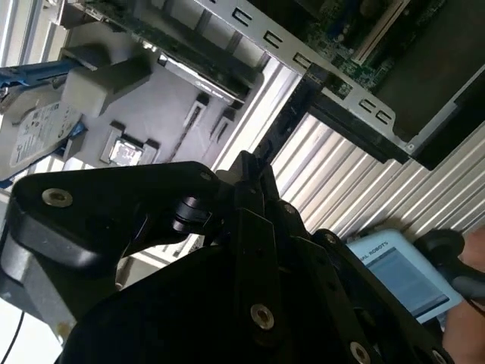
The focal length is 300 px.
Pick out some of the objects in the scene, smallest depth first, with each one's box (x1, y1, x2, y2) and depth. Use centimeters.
1. blue drive bracket: [0, 58, 80, 89]; 23.7 cm
2. green circuit board: [300, 0, 446, 91]; 31.9 cm
3. light blue handheld device: [348, 230, 462, 323]; 45.2 cm

